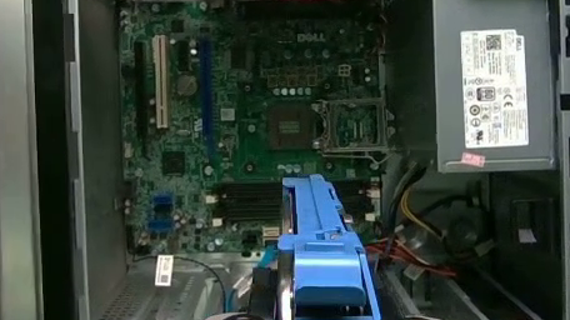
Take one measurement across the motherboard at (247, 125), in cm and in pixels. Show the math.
Actual size ≈ 24.5 cm
Opposite edges: (123, 128), (387, 123)
Apparent size = sqrt((387 - 123)^2 + (128 - 123)^2) = 264 px
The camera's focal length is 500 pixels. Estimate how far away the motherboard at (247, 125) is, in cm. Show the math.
Distance from the camera = focal length * actual size / apparent size = 500 * 24.5 / 264 = 46.4 cm
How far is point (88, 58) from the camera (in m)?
0.35
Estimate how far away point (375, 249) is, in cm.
43.8
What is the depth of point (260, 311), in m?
0.12
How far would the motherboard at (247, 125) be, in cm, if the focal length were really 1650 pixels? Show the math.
Distance from the camera = focal length * actual size / apparent size = 1650 * 24.5 / 264 = 153.1 cm
